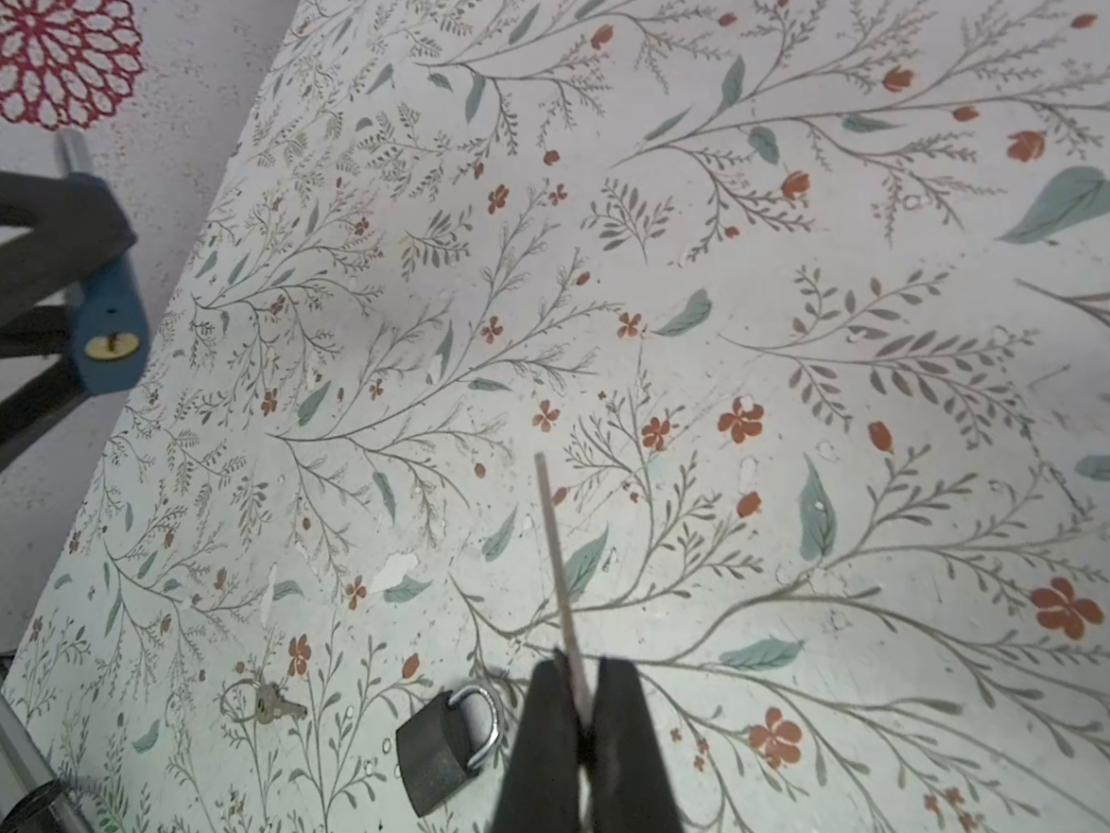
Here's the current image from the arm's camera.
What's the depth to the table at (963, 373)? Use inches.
8.0 in.

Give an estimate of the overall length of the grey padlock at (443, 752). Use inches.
2.0 in.

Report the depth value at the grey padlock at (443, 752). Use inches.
9.6 in.

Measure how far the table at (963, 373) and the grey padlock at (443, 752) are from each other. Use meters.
0.227 m.

